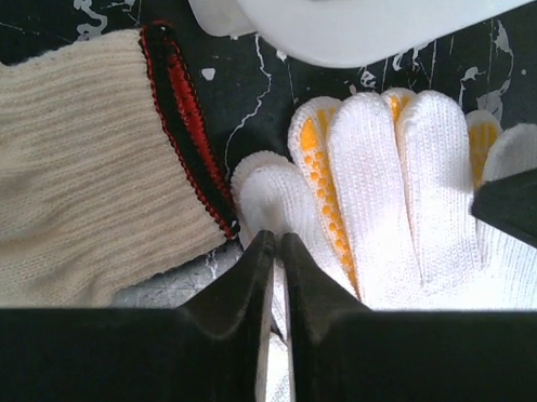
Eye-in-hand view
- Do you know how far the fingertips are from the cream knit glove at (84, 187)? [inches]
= 2.5
